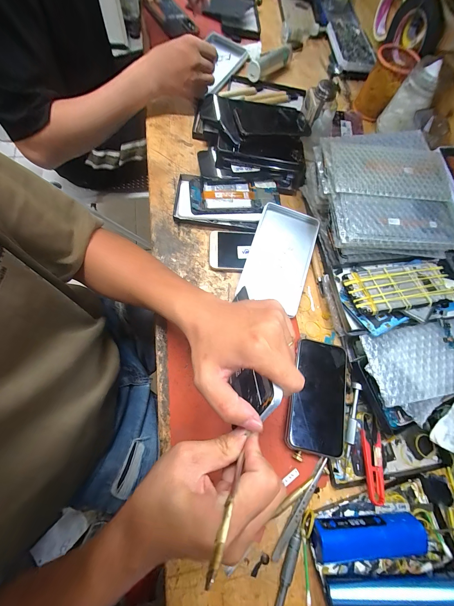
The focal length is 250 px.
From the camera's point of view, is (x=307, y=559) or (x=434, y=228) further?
(x=434, y=228)

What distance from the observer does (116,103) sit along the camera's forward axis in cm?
44.0

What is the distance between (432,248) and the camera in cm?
34.6

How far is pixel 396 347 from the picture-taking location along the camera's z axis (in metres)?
0.33

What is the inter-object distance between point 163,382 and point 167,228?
251mm

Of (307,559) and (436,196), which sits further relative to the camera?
(436,196)

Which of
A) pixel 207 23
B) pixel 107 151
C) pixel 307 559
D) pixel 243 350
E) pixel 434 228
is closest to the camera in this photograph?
pixel 243 350

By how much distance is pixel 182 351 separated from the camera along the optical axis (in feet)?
1.17

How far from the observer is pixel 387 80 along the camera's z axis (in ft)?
1.56

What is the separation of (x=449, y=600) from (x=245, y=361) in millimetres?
337

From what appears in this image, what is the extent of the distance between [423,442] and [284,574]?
9.88 inches

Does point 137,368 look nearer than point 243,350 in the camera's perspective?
No

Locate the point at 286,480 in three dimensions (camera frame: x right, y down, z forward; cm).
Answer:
(7.7, 22.9, 31.8)

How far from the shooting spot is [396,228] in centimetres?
32.9

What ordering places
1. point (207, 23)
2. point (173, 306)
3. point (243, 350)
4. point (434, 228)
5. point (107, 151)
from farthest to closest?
point (107, 151), point (207, 23), point (434, 228), point (173, 306), point (243, 350)

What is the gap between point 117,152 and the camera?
0.61m

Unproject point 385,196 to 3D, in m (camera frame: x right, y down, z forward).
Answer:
(0.219, -0.147, 0.339)

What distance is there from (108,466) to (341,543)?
36.9cm

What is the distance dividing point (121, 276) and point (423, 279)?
415mm

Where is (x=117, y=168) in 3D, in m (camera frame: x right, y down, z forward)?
(-0.297, -0.365, 0.670)

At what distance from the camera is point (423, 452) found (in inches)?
13.60

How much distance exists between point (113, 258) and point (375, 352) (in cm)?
35.8

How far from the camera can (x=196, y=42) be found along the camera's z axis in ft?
1.28
